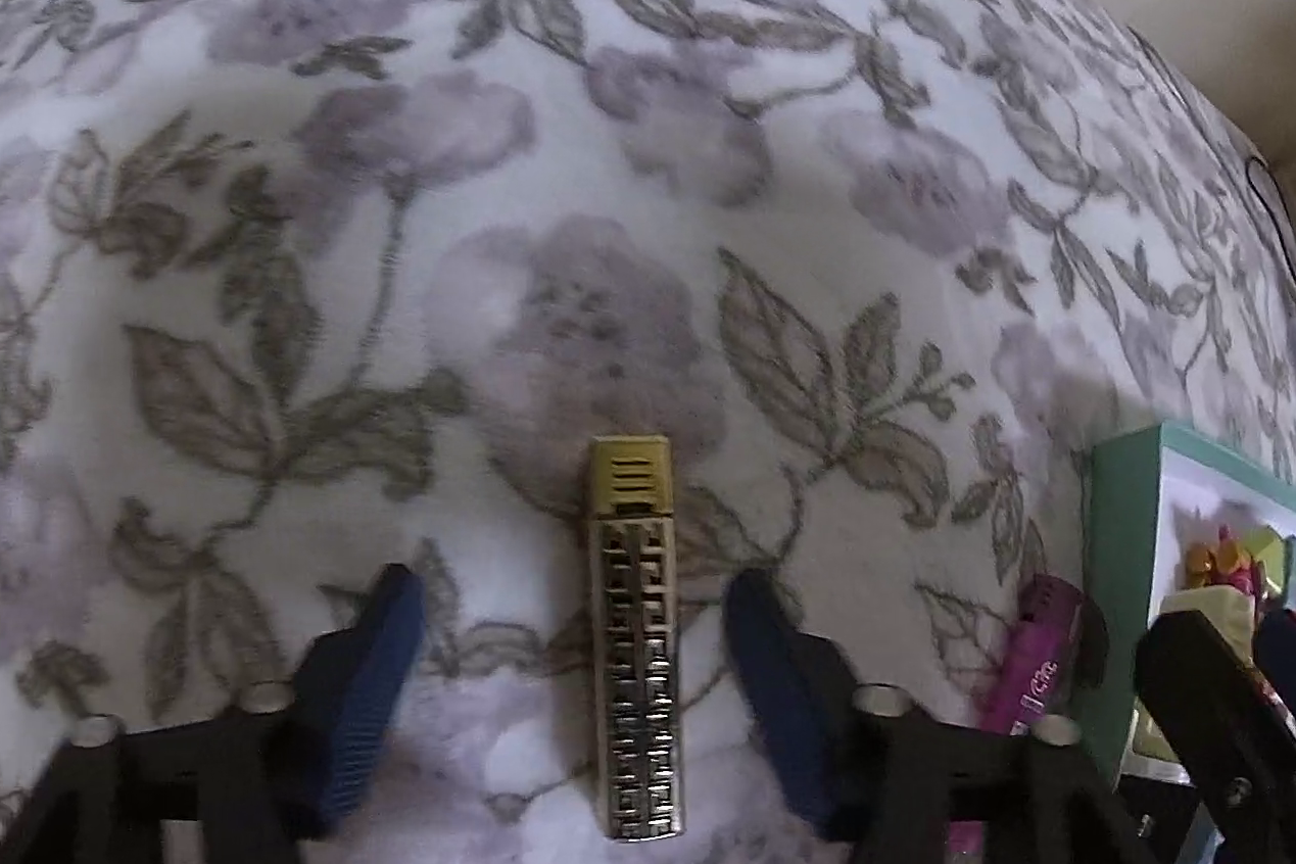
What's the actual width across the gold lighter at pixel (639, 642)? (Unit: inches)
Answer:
0.6 inches.
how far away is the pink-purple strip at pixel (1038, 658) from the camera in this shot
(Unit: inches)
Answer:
4.8 inches.
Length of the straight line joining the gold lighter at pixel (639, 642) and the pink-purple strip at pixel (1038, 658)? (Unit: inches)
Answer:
4.5 inches.
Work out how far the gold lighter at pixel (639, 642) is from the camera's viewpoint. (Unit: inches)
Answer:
4.3 inches.
